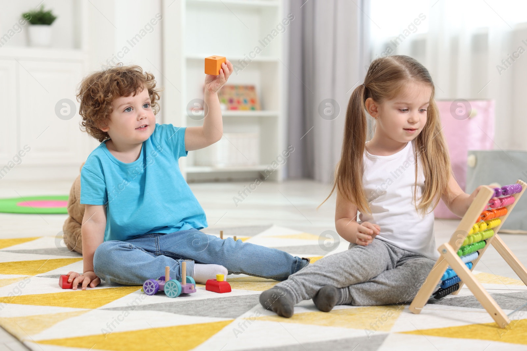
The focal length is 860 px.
Input: how far between the blonde girl at pixel (382, 196) and the white sock at pixel (208, 272)
(A) 0.3 m
(B) 0.1 m
(C) 0.4 m
(D) 0.7 m
Output: C
Input: how far between pixel (260, 275) and the pink storage bin at pixel (464, 137)
(A) 2.4 m
(B) 1.4 m
Output: B
Input: how far between pixel (122, 16) and pixel (142, 223)
(A) 5.6 m
(B) 2.4 m
(C) 3.7 m
(D) 8.5 m
Output: B
Input: Camera-to-white sock at pixel (208, 272) range?
(A) 7.6 m
(B) 3.9 m
(C) 2.0 m
Output: C
